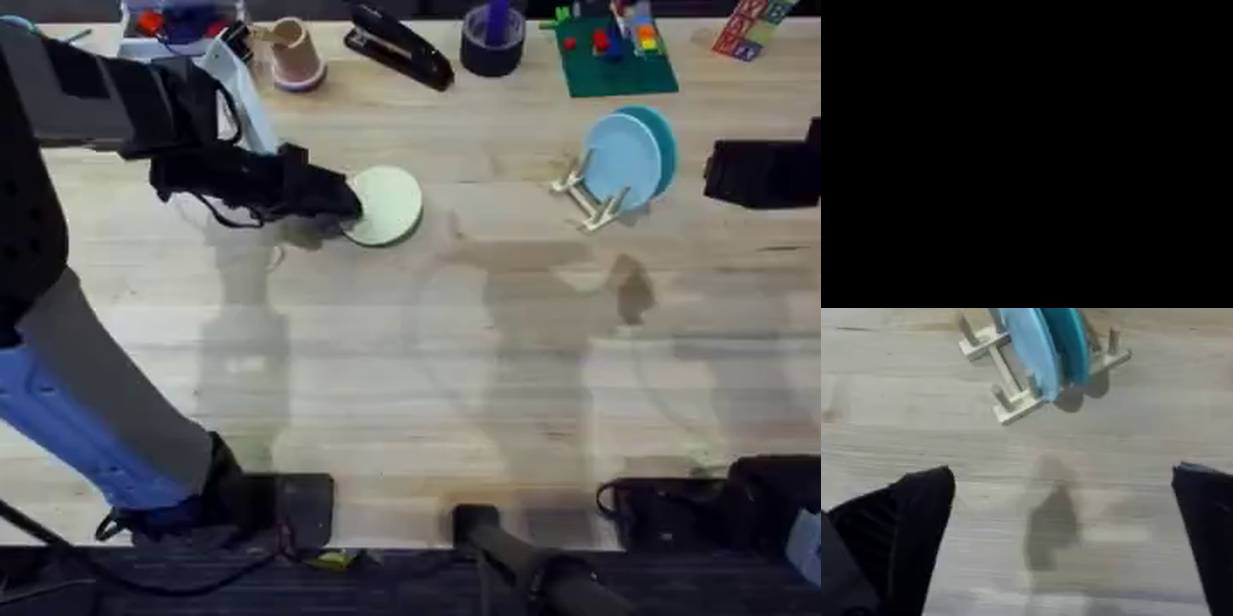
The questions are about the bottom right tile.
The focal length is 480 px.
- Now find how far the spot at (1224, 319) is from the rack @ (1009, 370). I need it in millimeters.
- ~196 mm.
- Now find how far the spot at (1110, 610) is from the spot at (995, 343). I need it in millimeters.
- ~246 mm.
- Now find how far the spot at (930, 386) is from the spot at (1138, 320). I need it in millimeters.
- ~196 mm.
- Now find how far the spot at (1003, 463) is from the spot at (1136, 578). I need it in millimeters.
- ~148 mm.
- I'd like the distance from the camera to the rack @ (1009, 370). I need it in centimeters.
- ~42.8 cm.
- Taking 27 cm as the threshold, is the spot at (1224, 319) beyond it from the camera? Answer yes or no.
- Yes.
